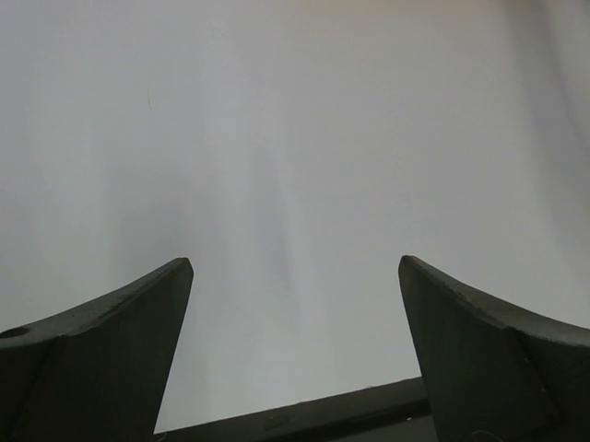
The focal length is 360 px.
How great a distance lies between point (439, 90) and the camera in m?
0.430

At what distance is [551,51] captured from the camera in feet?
1.559

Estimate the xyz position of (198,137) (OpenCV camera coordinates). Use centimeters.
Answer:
(-9.4, -8.2, 36.2)

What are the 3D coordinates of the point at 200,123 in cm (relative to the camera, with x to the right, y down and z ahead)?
(-9.2, -9.6, 36.4)

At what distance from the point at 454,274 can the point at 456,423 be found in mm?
322

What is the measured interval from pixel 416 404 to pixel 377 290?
119 millimetres

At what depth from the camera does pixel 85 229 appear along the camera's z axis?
32.7 centimetres

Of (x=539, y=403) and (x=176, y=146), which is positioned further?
(x=176, y=146)

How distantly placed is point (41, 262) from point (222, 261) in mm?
153

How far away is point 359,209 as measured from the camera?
38.3cm

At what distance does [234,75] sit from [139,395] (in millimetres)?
343

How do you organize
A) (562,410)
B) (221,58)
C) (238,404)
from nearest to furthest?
(562,410) → (238,404) → (221,58)

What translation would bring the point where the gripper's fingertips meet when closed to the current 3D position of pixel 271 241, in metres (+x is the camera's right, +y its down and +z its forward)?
(-0.020, 0.003, 0.209)

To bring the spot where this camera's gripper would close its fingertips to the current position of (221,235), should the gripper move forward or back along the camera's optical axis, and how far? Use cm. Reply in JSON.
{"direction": "forward", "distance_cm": 20.0}

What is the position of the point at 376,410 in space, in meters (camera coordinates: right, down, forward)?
(0.081, 0.185, 0.352)

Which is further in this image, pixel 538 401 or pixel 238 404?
pixel 238 404

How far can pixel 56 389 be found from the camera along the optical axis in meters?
0.068

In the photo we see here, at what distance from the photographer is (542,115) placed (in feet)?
1.490

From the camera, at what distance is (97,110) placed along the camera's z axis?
0.347 meters

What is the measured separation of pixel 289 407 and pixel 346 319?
97 mm

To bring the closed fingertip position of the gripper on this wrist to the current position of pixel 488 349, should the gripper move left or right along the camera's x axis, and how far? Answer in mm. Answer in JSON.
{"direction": "right", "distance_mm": 46}

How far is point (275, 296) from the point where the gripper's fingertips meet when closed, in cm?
20.9

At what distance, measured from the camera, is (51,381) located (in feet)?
0.220

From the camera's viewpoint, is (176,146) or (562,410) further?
(176,146)

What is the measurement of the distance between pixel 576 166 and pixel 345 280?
34.0cm

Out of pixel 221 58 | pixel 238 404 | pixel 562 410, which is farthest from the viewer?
pixel 221 58

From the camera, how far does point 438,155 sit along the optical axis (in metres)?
0.414
